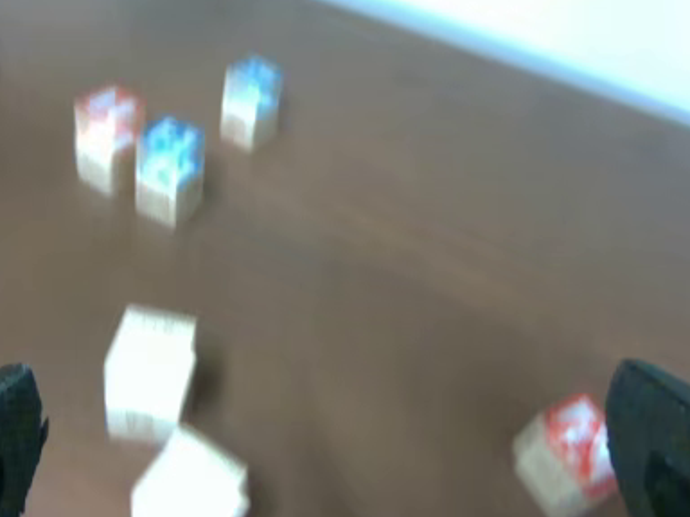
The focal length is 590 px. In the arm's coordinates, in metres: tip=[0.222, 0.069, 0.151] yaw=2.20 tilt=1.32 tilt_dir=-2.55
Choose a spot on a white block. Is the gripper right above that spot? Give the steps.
White block: pixel (150, 361)
Going straight down, the gripper lands: below the picture
Offset right in the picture ≈ -0.050 m
Offset up in the picture ≈ 0.088 m
Picture right, in the arm's axes = (cos(yaw), sin(yaw)) = (cos(2.20), sin(2.20)) = (-0.589, 0.808)
Picture up, in the arm's axes = (-sin(yaw), cos(yaw)) = (-0.808, -0.589)
Move = offset right × picture right + offset up × picture up = -0.050 × (-0.589, 0.808) + 0.088 × (-0.808, -0.589) = (-0.042, -0.092) m
Target = tip + move = (0.222, 0.069) + (-0.042, -0.092) = (0.180, -0.023) m
Distance to move = √((-0.042)² + (-0.092)²) = 0.101 m
Lined up (within 0.02 m)? 0.101 ≥ 0.02, so no
